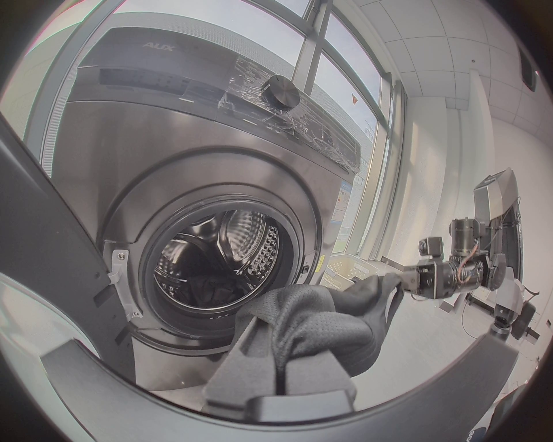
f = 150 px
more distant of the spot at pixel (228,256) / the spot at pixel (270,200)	The spot at pixel (228,256)
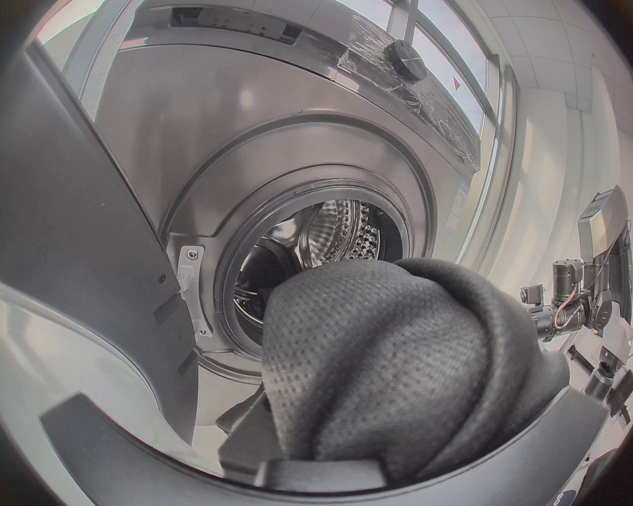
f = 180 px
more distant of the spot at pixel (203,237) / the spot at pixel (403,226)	The spot at pixel (403,226)
